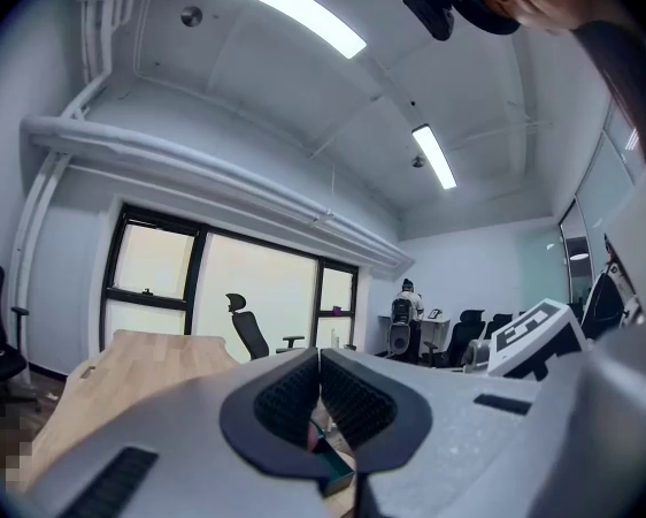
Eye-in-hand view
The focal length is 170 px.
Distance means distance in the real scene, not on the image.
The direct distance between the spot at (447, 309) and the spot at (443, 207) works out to 2.2 m.
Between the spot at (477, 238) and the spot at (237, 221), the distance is 4.0 m.
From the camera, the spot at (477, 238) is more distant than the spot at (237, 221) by 0.9 m.
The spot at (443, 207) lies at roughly 3.3 m from the camera.
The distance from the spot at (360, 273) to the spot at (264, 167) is 2.5 m.
